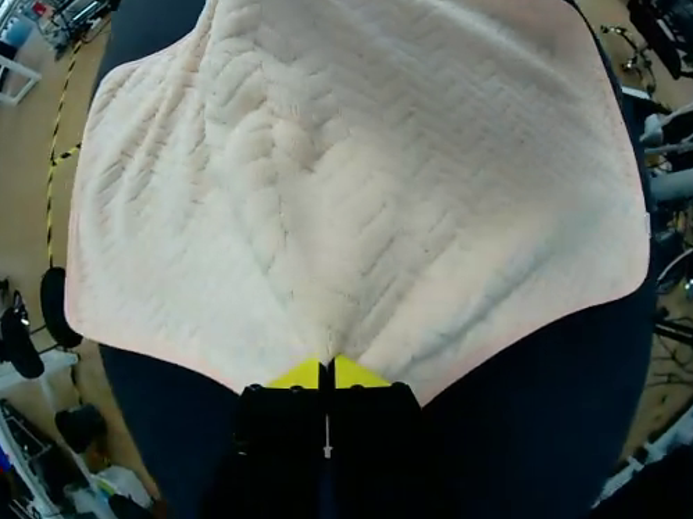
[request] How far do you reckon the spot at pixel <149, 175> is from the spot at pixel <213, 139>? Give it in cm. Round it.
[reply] about 7 cm
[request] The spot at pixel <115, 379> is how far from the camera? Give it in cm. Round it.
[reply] about 24 cm
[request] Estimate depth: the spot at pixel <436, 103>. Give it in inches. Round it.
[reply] about 7 in
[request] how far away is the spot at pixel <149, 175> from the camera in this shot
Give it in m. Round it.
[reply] about 0.20 m
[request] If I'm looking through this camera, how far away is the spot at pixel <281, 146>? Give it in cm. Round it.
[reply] about 17 cm
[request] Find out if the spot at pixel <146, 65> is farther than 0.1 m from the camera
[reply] yep
